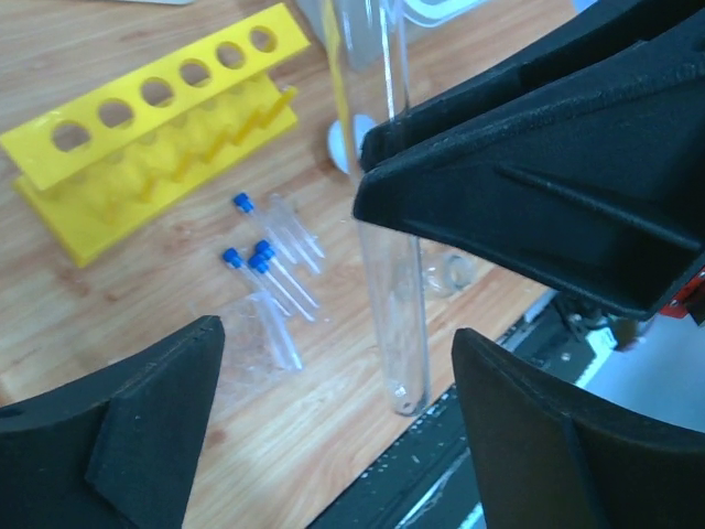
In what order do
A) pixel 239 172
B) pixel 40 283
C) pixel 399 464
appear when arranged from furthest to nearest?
pixel 399 464 > pixel 239 172 > pixel 40 283

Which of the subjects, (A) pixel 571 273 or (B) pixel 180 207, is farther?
(B) pixel 180 207

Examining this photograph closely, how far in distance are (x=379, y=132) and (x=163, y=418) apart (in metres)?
0.081

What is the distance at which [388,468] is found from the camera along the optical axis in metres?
0.462

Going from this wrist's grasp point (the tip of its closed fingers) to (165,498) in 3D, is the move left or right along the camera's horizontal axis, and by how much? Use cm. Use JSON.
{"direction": "left", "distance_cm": 3.5}

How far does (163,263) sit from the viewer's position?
0.388 meters

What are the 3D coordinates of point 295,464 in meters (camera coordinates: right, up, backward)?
(-0.051, -0.178, -0.419)

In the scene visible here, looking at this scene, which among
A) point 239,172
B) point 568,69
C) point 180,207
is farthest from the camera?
point 239,172

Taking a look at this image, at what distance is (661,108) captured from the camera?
102mm

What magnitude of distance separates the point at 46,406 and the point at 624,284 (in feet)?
0.430

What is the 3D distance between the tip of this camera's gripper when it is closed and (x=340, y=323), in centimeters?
31.4

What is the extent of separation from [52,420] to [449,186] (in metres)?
0.093

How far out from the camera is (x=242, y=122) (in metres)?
0.425

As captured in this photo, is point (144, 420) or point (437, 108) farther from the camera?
point (437, 108)

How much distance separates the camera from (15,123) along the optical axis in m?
0.350

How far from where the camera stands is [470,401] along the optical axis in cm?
12.6

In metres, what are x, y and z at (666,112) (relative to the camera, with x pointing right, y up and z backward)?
(0.067, 0.032, -0.102)

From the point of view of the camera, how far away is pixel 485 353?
11.6 cm

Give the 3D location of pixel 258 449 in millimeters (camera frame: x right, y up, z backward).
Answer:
(-82, -159, -405)

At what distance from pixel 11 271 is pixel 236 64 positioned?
225 mm

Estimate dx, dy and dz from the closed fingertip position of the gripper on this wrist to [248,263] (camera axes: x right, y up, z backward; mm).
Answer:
(-87, 21, -272)

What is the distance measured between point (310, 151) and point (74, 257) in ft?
0.763

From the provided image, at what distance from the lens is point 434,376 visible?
0.505 m

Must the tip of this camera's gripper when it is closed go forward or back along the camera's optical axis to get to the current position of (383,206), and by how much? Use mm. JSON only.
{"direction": "back", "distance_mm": 29}

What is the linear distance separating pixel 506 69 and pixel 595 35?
0.022 meters

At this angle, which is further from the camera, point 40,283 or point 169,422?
point 40,283

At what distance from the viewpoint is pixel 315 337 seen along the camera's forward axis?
44.5cm
